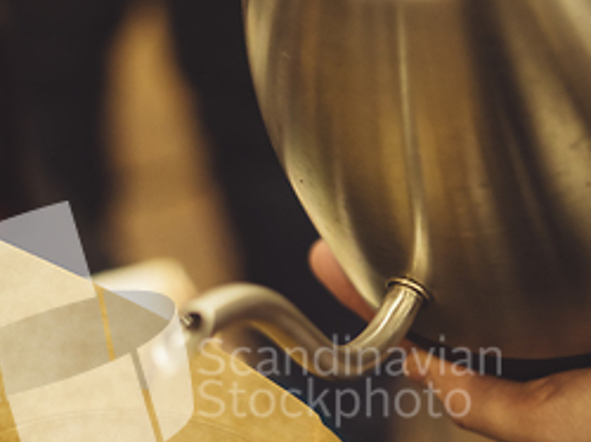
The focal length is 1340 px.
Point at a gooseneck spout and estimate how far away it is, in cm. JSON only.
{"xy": [303, 329], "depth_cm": 35.5}
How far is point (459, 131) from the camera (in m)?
0.356
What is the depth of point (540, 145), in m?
0.354
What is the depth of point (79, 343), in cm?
43.1
